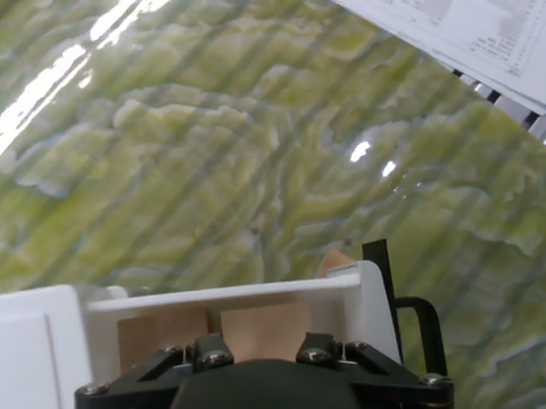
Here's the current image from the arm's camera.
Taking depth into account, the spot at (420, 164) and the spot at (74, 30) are 337 millimeters apart.
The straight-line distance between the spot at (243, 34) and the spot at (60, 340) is 337 millimeters.
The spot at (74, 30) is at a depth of 470 millimeters.
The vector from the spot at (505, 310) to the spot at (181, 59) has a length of 362 millimeters.
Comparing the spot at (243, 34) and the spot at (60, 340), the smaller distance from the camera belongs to the spot at (60, 340).
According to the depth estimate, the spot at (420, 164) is 463 millimeters from the camera.
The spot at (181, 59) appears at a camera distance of 470 millimeters.
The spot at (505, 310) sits 443 millimeters from the camera.
